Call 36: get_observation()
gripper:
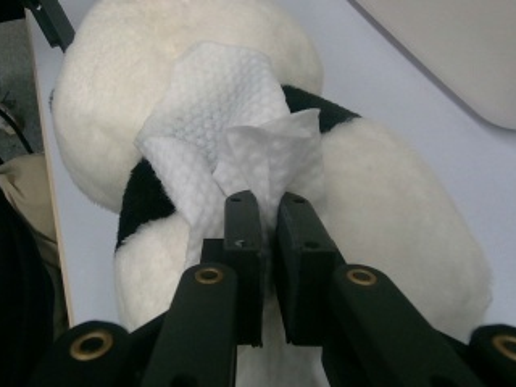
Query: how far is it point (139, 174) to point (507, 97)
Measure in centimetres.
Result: 22.2 cm
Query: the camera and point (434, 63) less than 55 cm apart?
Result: yes
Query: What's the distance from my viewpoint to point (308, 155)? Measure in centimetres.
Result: 11.9 cm
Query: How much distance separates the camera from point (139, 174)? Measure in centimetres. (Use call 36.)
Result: 14.5 cm
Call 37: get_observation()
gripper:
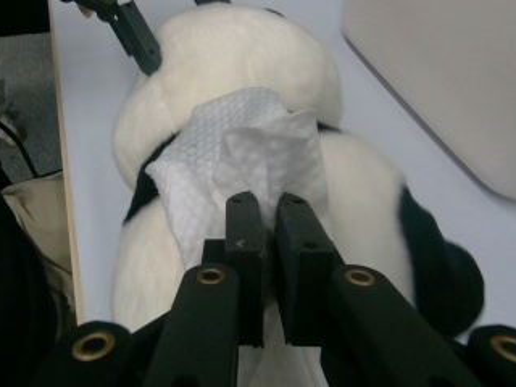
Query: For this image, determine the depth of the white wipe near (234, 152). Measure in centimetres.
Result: 11.5 cm
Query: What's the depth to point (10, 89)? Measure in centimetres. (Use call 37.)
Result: 126.6 cm
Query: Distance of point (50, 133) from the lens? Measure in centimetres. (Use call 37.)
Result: 116.1 cm
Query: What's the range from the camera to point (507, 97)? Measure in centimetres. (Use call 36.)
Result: 22.5 cm
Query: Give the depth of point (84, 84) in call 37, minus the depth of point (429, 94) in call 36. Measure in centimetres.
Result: 7.2 cm
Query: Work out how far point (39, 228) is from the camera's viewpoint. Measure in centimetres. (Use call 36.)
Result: 35.5 cm
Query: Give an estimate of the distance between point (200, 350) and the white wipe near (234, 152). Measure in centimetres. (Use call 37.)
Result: 7.3 cm
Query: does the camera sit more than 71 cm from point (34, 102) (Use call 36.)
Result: yes
